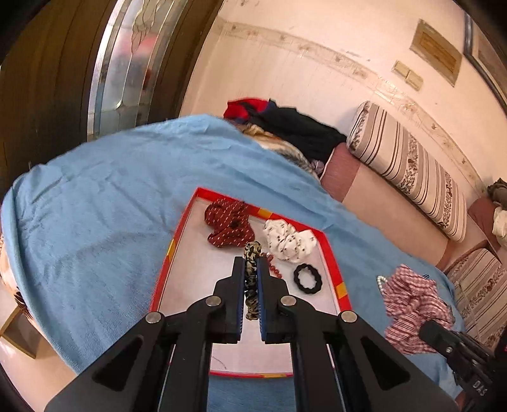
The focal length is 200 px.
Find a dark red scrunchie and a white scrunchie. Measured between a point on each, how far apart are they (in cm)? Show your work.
Dark red scrunchie: at (229, 227), depth ≈ 27.2 cm
White scrunchie: at (290, 240), depth ≈ 28.6 cm
Gap in the image plane ≈ 9.2 cm
Depth gap = 28.6 - 27.2 = 1.4 cm
Straight-line distance = sqrt(gap in the image plane^2 + depth gap^2) = sqrt(9.2^2 + 1.4^2) = 9.3 cm
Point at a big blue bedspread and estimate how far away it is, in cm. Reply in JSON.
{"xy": [105, 202], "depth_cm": 23.6}
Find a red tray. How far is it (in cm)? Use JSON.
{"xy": [334, 272], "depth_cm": 31.2}
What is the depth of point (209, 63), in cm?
87.5
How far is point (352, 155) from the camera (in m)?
0.653
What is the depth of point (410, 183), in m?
0.527
